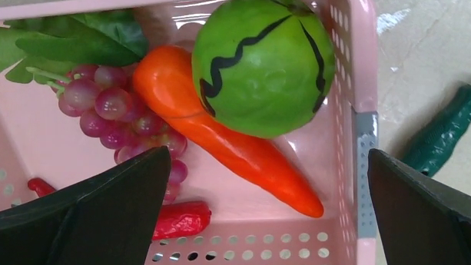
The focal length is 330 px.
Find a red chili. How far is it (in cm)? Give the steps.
Location: (183, 219)
Edges: (179, 203), (183, 236)
Apparent span = sqrt((183 - 179)^2 + (236 - 203)^2) = 33 px
Actual span ≈ 2.6 cm
Depth = focal length * actual span / apparent span = 330 * 2.6 / 33 = 26.0 cm
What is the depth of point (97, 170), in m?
0.283
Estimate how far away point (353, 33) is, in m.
0.147
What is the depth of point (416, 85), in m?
0.242
